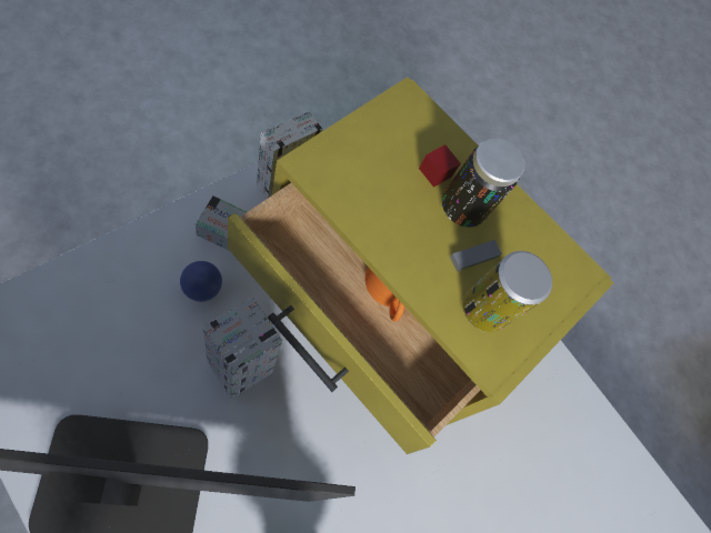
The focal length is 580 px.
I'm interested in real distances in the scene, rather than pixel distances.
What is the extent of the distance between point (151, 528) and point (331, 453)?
0.911 feet

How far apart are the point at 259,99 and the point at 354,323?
1.557 m

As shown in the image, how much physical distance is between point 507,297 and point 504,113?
1924mm

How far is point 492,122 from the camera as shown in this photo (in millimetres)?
2383

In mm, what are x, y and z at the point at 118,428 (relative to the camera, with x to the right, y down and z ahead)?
(-351, 239, 865)

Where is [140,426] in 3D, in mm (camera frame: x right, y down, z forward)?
(-320, 239, 871)

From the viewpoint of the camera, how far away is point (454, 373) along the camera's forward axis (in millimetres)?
864

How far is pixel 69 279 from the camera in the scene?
94.3cm

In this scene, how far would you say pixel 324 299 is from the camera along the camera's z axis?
868 millimetres

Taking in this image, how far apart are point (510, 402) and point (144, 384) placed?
1.989 ft

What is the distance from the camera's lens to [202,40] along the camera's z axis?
2.251m

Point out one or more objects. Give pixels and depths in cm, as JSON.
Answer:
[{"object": "can", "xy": [508, 291], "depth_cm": 66.0}, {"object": "box", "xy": [241, 347], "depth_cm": 75.4}, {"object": "cube", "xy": [439, 166], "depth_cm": 81.0}, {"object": "jar", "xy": [483, 182], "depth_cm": 72.3}]

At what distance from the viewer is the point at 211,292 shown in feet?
3.060

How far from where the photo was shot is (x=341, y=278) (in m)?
0.886

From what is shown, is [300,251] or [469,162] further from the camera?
[300,251]

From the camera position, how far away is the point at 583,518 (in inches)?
37.87

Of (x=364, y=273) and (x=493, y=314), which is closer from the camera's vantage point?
(x=493, y=314)
